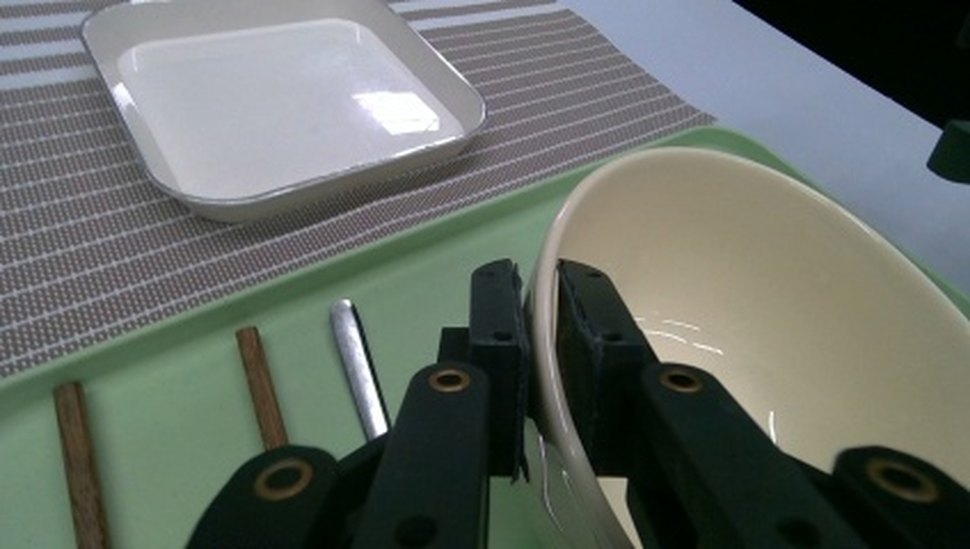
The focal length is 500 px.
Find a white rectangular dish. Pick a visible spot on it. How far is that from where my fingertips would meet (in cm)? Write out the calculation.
Where the fingertips would meet: pixel (528, 307), depth ≈ 11.4 cm
White rectangular dish: pixel (291, 97), depth ≈ 24.7 cm
Ahead = object depth − fingertip depth = 24.7 − 11.4 = 13.3 cm
Right of the fingertips ≈ -10.7 cm
Down from the fingertips ≈ -9.6 cm
Straight-line distance = √(ahead² + right² + down²) = √(13.3² + (-10.7)² + (-9.6)²) = 19.6 cm
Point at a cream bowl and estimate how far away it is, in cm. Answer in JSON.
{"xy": [776, 298], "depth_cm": 17.4}
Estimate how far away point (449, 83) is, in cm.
26.3
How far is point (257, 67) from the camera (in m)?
0.26
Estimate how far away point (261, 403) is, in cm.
15.1
